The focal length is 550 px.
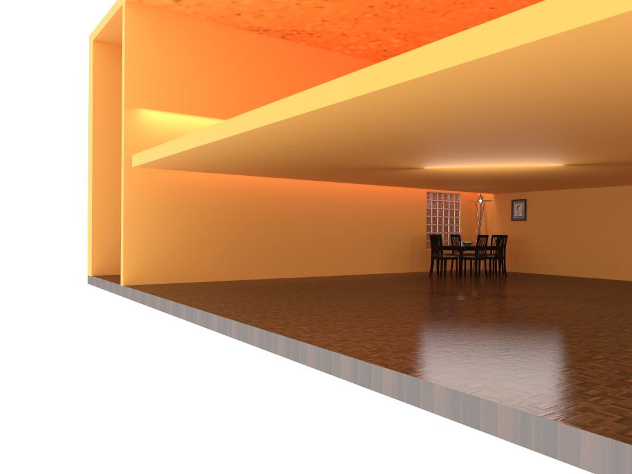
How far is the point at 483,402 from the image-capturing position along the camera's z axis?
2.74 metres

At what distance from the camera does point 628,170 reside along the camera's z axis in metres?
7.48

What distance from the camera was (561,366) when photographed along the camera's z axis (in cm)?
341

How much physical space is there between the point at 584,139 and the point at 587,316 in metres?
1.79

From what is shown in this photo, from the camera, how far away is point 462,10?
8.28 m

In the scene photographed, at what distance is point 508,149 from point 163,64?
5.38 metres

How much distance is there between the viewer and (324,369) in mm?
3865

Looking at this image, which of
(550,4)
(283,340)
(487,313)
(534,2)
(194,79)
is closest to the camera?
(550,4)

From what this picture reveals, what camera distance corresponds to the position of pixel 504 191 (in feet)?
37.3

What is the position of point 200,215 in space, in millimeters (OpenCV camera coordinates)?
(-1856, -341, 8776)

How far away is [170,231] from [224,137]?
12.0 ft

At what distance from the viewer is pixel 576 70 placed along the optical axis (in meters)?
2.95

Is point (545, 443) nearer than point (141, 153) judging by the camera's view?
Yes

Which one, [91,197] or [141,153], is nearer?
[141,153]

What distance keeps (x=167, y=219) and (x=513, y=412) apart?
680cm

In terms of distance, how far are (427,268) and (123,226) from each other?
6407 millimetres

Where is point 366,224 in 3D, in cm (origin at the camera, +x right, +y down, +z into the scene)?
(100, -25, 1075)

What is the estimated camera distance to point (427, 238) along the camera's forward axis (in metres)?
11.7

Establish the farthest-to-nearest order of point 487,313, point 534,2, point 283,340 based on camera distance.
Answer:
point 534,2, point 487,313, point 283,340

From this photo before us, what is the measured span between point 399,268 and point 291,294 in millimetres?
4552

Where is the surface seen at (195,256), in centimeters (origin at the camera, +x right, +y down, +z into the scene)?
(-192, 31, 874)

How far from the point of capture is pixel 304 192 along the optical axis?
9904 mm
